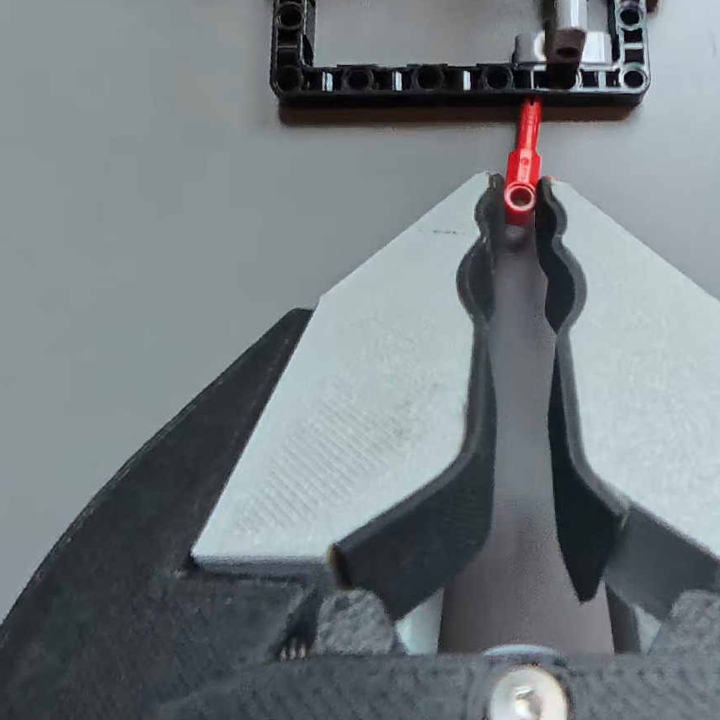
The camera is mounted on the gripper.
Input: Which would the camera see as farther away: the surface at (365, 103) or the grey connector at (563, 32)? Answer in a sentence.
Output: Depth comparison of the surface at (365, 103) and the grey connector at (563, 32): the farther is the surface at (365, 103).
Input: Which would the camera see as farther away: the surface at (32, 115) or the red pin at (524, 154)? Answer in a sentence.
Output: Depth comparison of the surface at (32, 115) and the red pin at (524, 154): the farther is the surface at (32, 115).
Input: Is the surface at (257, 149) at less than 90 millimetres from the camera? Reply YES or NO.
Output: NO
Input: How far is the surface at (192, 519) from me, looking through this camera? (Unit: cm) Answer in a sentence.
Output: The camera is separated from the surface at (192, 519) by 7.7 centimetres.
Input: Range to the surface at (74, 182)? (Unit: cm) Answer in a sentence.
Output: In camera coordinates, the surface at (74, 182) has a depth of 17.1 centimetres.
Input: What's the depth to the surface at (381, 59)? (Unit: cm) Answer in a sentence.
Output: Measured from the camera, the surface at (381, 59) is 15.7 centimetres away.
